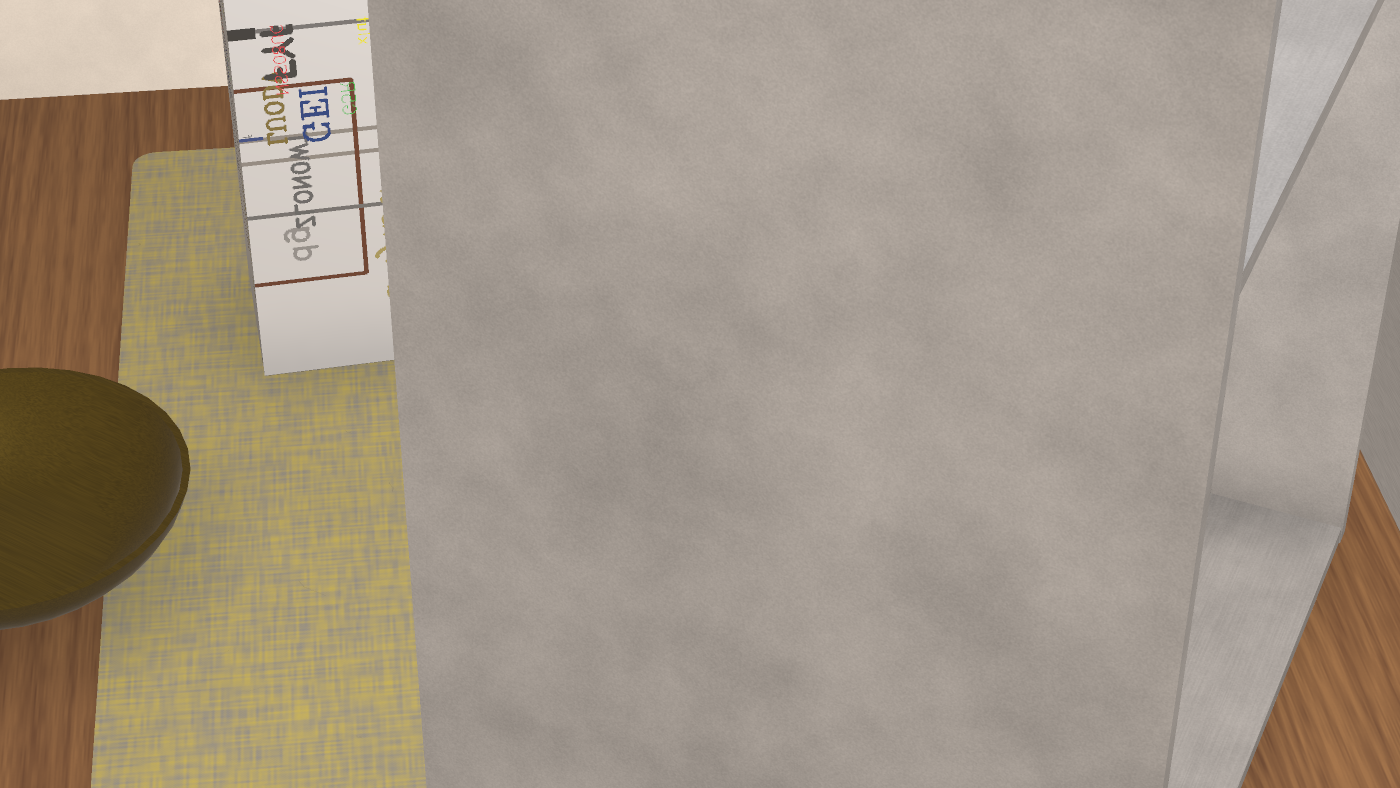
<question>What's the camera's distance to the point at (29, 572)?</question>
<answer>Around 1091 millimetres.</answer>
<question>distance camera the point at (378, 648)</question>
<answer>Around 1065 millimetres.</answer>
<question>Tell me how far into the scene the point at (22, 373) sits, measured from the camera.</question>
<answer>Around 1138 millimetres.</answer>
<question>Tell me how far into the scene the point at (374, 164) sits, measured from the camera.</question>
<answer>Around 1143 millimetres.</answer>
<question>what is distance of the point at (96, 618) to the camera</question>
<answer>Around 1081 millimetres.</answer>
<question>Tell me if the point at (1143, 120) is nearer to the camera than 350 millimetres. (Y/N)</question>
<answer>N.</answer>
